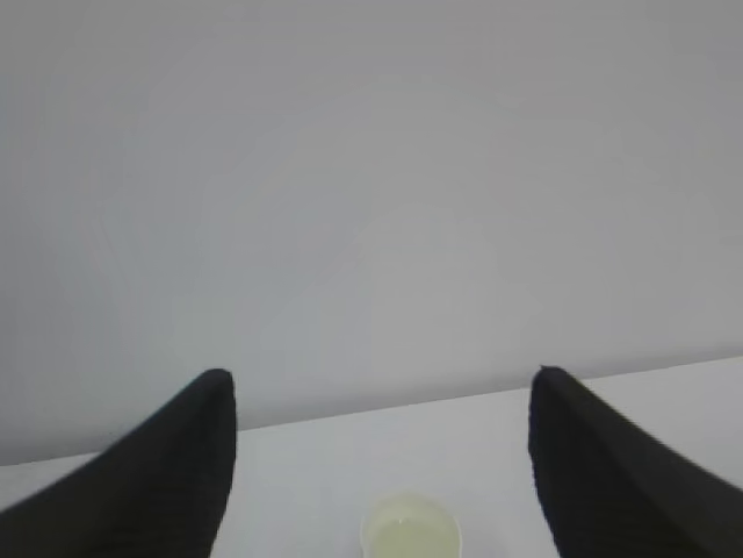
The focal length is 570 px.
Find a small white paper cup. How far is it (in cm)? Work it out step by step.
Position in the image: (409, 537)
Edges: (363, 525), (457, 525)
Apparent span = 457 - 363 = 94 px
Actual span ≈ 6.3 cm
Depth = focal length × actual span / apparent span = 570 × 6.3 / 94 = 38.2 cm
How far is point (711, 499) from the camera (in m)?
0.072
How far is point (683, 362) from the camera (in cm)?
68.6
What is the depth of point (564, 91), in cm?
48.4
